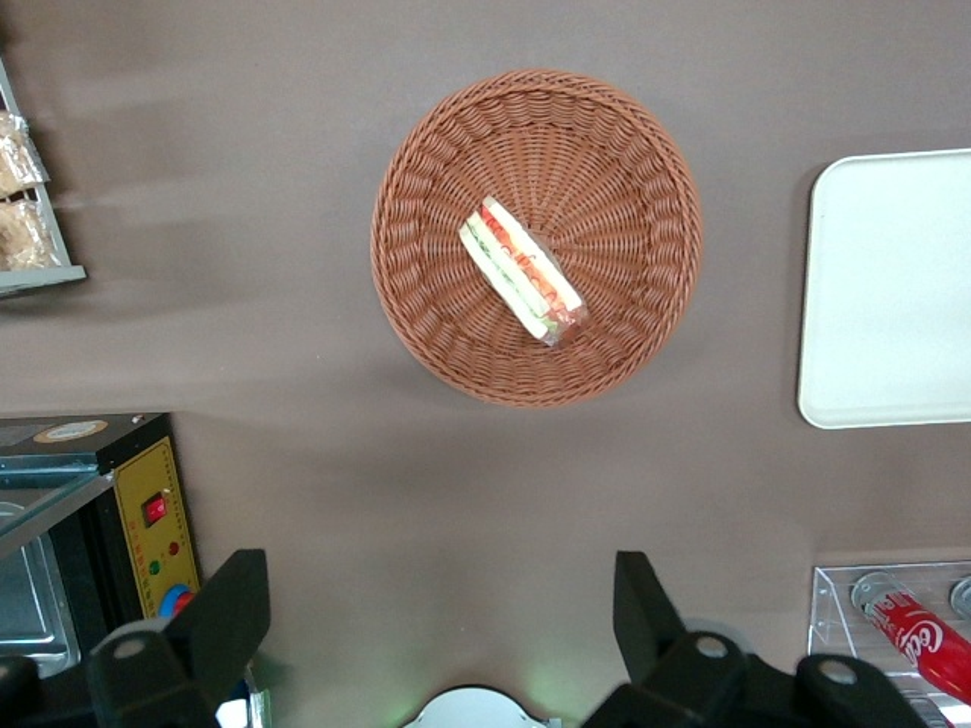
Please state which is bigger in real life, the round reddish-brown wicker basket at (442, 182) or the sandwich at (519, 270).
round reddish-brown wicker basket
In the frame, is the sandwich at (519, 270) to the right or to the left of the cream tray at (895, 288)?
left
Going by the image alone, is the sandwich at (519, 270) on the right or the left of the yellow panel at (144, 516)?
right
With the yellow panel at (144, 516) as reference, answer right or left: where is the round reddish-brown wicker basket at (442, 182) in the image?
right
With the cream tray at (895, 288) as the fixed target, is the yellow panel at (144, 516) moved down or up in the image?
up
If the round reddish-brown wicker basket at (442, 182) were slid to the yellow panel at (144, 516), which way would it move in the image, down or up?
down
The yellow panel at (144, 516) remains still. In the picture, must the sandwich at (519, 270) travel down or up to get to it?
down
